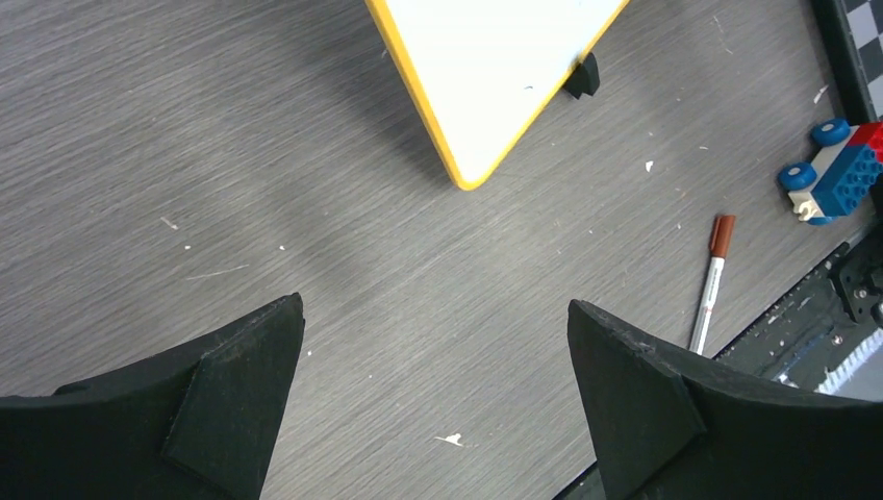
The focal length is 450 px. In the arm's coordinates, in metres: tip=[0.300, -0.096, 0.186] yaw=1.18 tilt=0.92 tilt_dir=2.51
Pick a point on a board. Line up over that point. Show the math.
Board: at (490, 63)
Where the gripper would land: (361, 281)
Gap right in the image: about 0.057 m
Gap up in the image: about 0.123 m
Image right, in the arm's axes = (cos(yaw), sin(yaw)) = (cos(1.18), sin(1.18)) = (0.381, 0.925)
Image up, in the arm's axes = (-sin(yaw), cos(yaw)) = (-0.925, 0.381)
Move = gap right * image right + gap up * image up = 0.057 * (0.381, 0.925) + 0.123 * (-0.925, 0.381) = (-0.092, 0.100) m
Target = tip + move = (0.300, -0.096) + (-0.092, 0.100) = (0.208, 0.004) m
Length of the move = sqrt((-0.092)^2 + 0.100^2) = 0.136 m
Lined up already (within 0.02 m)? 0.136 >= 0.02, so no
